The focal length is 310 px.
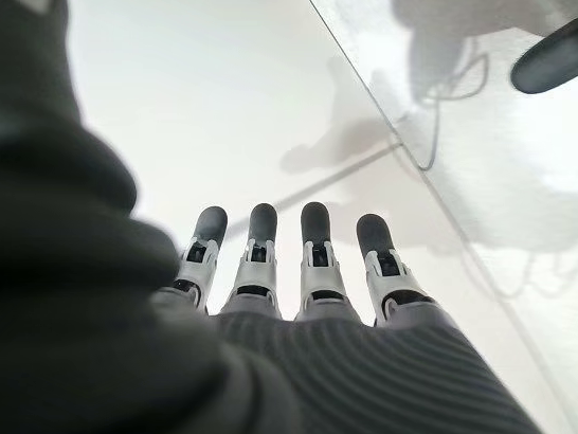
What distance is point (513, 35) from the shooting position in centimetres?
43.3

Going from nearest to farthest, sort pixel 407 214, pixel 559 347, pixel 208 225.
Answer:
pixel 208 225 → pixel 407 214 → pixel 559 347

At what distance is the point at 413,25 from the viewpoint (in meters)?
0.487

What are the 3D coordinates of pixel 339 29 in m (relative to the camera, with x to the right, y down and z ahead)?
(0.084, -0.318, 0.541)

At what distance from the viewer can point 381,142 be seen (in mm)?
412

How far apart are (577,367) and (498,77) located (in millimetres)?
450

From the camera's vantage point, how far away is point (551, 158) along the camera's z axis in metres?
0.451

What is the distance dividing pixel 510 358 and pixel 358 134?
0.318 m

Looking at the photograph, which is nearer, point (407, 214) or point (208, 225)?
point (208, 225)

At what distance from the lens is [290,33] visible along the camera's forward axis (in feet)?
1.251

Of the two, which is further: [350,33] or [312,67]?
[350,33]

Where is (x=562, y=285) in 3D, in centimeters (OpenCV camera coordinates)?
(39.7, 10.0, 48.2)

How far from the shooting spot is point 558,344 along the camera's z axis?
19.84 inches

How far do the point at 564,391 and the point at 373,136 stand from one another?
0.512m

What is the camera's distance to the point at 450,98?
49.1cm

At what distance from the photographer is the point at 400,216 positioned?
0.354 meters

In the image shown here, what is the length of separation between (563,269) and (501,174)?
163mm

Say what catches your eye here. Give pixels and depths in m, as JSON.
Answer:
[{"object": "pale floor", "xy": [544, 176], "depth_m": 0.461}]
